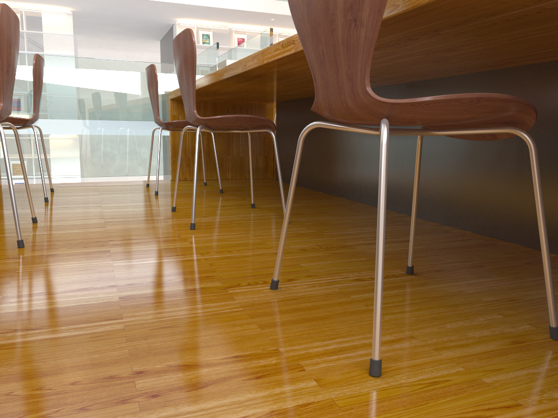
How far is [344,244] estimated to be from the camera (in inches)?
59.6

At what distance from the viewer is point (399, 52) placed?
1.28m

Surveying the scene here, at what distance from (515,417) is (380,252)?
0.86 ft

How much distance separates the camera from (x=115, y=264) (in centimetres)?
125

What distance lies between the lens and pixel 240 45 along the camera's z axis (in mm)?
4298

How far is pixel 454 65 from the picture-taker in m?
1.51

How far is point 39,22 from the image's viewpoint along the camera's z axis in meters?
9.87

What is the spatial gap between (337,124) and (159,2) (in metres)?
7.59

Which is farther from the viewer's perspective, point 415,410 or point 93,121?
point 93,121

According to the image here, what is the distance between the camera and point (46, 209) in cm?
210

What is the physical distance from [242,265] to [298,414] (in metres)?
0.68

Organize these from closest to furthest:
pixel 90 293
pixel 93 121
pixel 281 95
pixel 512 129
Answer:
pixel 512 129, pixel 90 293, pixel 281 95, pixel 93 121

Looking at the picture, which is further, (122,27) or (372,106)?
(122,27)

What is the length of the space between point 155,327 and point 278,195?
184 cm

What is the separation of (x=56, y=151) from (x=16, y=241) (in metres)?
1.77

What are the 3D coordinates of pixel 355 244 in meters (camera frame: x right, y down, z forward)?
(0.24, 0.11, 1.51)

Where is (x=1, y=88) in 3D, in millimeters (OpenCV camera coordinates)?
(-819, -356, 1426)

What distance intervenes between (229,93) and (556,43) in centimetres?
185

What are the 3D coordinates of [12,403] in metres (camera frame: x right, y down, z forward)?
(-0.34, 0.25, 0.61)

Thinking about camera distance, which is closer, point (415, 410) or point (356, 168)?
point (415, 410)

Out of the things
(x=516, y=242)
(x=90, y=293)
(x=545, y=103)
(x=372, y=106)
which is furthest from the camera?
(x=516, y=242)

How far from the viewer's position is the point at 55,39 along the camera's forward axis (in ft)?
26.6

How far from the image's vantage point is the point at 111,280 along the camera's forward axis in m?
1.12
